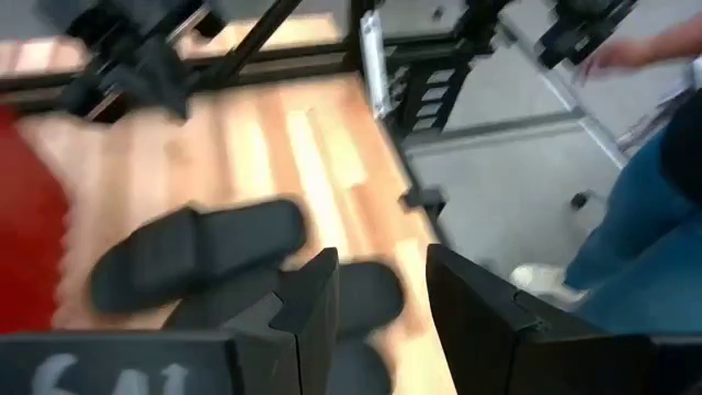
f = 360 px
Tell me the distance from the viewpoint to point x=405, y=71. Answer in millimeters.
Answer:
Close to 671 millimeters.
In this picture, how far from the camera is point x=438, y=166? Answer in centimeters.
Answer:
About 171.7 centimeters.
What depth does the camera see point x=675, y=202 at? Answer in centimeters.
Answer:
Its depth is about 74.8 centimeters.
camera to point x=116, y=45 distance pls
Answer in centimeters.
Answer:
The depth is 34.7 centimeters.
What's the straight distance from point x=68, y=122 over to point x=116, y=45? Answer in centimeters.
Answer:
Approximately 25.7 centimeters.
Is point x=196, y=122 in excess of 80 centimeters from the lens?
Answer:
No
